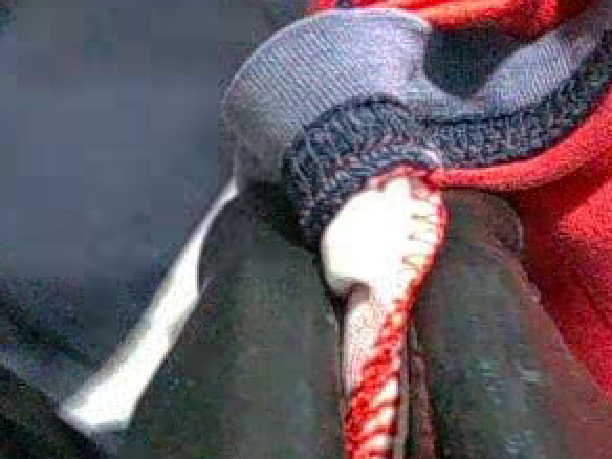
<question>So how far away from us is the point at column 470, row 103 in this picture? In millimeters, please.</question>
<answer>89 mm</answer>
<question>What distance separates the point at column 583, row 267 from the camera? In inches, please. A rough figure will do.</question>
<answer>4 in</answer>
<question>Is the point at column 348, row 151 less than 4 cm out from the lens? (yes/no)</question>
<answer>no</answer>
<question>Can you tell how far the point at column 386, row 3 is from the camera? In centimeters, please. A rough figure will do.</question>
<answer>10 cm</answer>
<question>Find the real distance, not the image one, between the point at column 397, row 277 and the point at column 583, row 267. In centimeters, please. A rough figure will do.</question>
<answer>3 cm</answer>
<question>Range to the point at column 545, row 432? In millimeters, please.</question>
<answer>60 mm</answer>
